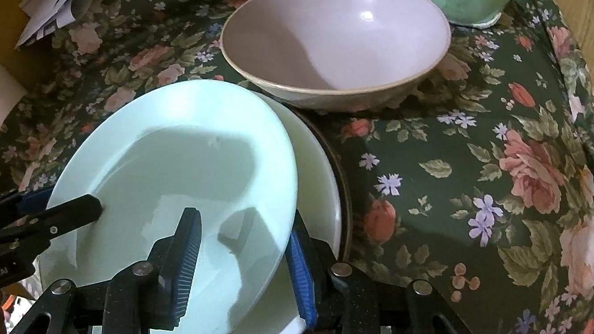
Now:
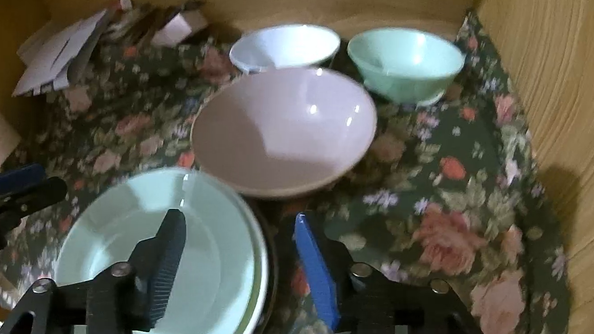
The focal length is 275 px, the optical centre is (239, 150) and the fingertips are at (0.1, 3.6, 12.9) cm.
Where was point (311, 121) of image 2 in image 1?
[368, 28]
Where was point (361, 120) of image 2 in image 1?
[430, 24]
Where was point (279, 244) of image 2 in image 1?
[348, 171]
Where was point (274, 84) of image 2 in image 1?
out of view
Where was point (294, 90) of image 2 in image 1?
out of view
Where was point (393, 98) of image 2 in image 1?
[449, 15]
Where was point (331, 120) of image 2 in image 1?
[392, 26]
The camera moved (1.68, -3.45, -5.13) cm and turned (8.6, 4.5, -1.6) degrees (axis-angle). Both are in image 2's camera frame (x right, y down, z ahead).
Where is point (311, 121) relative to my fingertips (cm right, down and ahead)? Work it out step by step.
Same point in image 1: (368, 28)
Lens distortion: too large to triangulate
Estimated depth ≈ 26.7 cm
Right of the camera ≈ 7.2 cm
Down from the camera ≈ -2.9 cm
Offset = (right, down, depth) - fingertips = (7.2, -2.9, 26.7) - (0.1, 3.6, 12.9) = (7.1, -6.5, 13.8) cm
Is that point where the fingertips would close? no
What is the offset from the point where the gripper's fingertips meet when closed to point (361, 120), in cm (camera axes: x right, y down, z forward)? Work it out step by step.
Same point in image 1: (430, 24)
Lens distortion: too large to triangulate
Estimated depth ≈ 21.2 cm
Right of the camera ≈ 10.2 cm
Down from the camera ≈ -2.5 cm
Offset = (right, down, depth) - fingertips = (10.2, -2.5, 21.2) - (0.1, 3.6, 12.9) = (10.1, -6.1, 8.3) cm
Is that point where the fingertips would close? no
